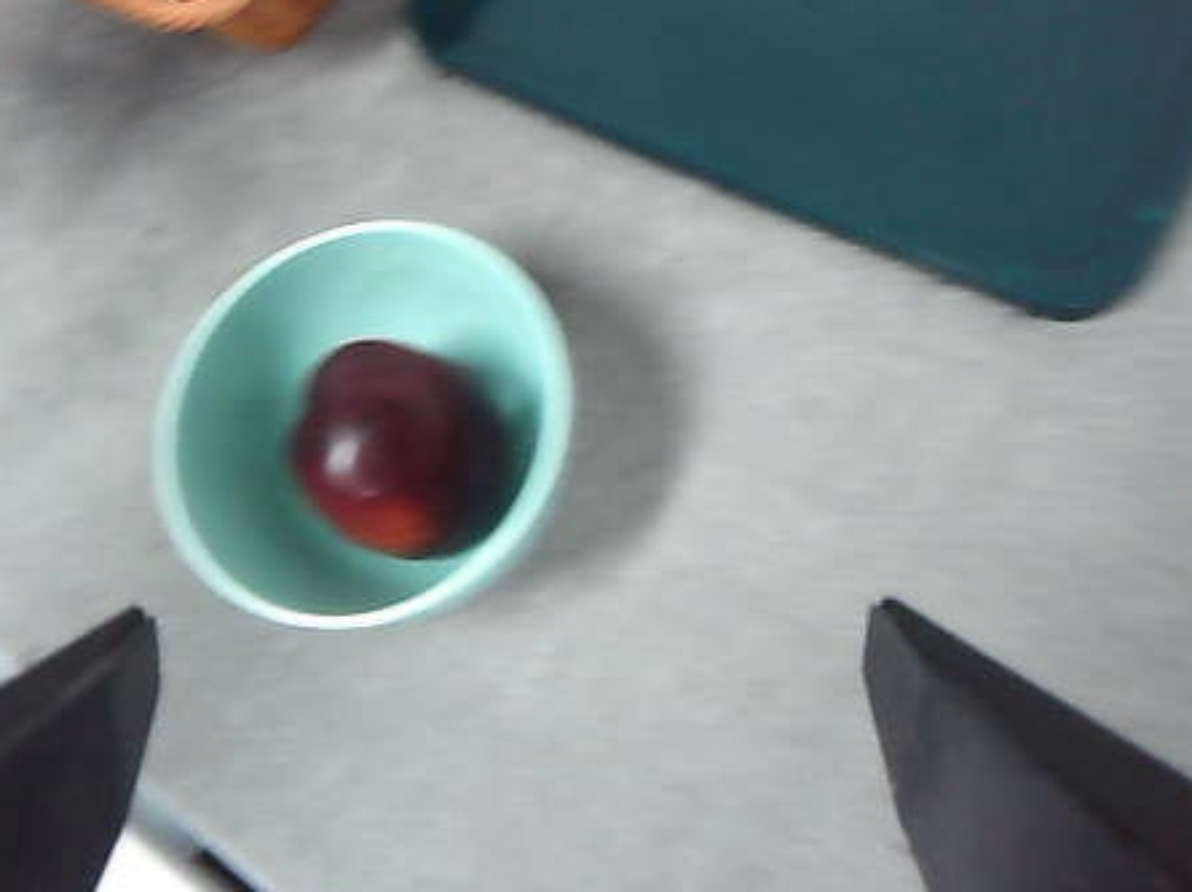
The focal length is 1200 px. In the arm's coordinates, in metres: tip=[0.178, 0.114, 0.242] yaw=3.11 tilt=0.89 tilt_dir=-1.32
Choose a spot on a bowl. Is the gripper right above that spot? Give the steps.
Bowl: pixel (210, 467)
Going straight down, the gripper lands at: (786, 841)
Offset right in the image ≈ -0.150 m
Offset up in the image ≈ 0.099 m
Image right, in the arm's axes = (cos(yaw), sin(yaw)) = (cos(3.11), sin(3.11)) = (-1.000, 0.032)
Image up, in the arm's axes = (-sin(yaw), cos(yaw)) = (-0.032, -1.000)
Move = offset right * image right + offset up * image up = -0.150 * (-1.000, 0.032) + 0.099 * (-0.032, -1.000) = (0.147, -0.104) m
Goal = tip + move = (0.178, 0.114) + (0.147, -0.104) = (0.325, 0.010) m
Length of the move = sqrt(0.147^2 + (-0.104)^2) = 0.180 m
Lined up (within 0.02 m)? 0.180 >= 0.02, so no
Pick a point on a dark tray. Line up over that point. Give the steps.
Dark tray: pixel (893, 9)
Going straight down, the gripper lands at: (786, 841)
Offset right in the image ≈ 0.059 m
Offset up in the image ≈ 0.252 m
Image right, in the arm's axes = (cos(yaw), sin(yaw)) = (cos(3.11), sin(3.11)) = (-1.000, 0.032)
Image up, in the arm's axes = (-sin(yaw), cos(yaw)) = (-0.032, -1.000)
Move = offset right * image right + offset up * image up = 0.059 * (-1.000, 0.032) + 0.252 * (-0.032, -1.000) = (-0.067, -0.250) m
Goal = tip + move = (0.178, 0.114) + (-0.067, -0.250) = (0.111, -0.136) m
Length of the move = sqrt((-0.067)^2 + (-0.250)^2) = 0.259 m
Lined up to begin with (within 0.02 m)? 0.259 >= 0.02, so no
